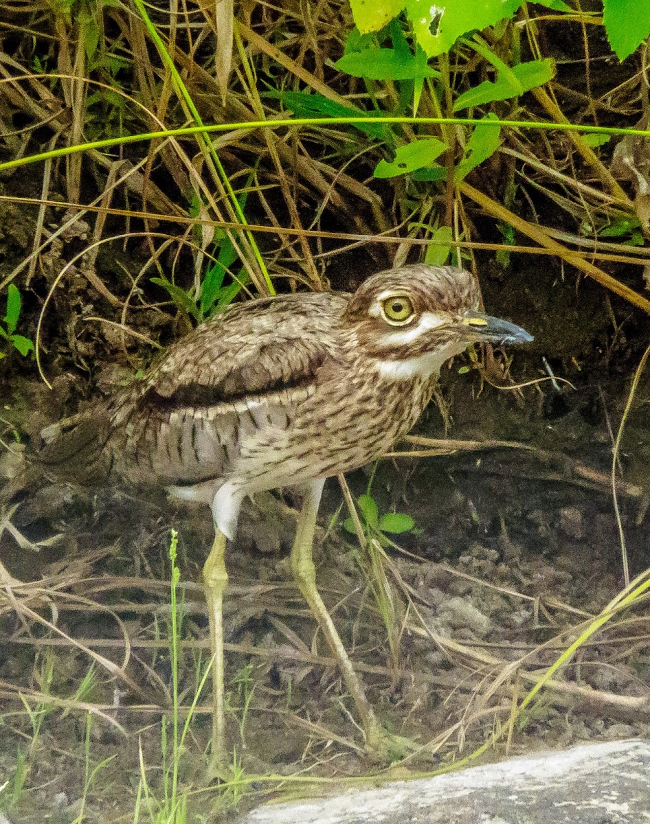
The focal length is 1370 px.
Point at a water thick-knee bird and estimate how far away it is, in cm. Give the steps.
Position in the image: (283, 413)
Endpoints: (73, 478), (473, 277)
Apparent size = sqrt((473 - 73)^2 + (478 - 277)^2) = 448 px
Actual size: about 24.8 cm
Distance from the camera = focal length * actual size / apparent size = 1370 * 24.8 / 448 = 75.8 cm
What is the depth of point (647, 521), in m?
0.748
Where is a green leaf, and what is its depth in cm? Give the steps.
Position in the image: (328, 110)
Endpoints: (266, 93), (385, 126)
Apparent size = sqrt((385 - 266)^2 + (126 - 93)^2) = 123 px
Actual size: about 7.3 cm
Distance from the camera = focal length * actual size / apparent size = 1370 * 7.3 / 123 = 81.3 cm
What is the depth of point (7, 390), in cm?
86.9
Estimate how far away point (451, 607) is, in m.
0.714
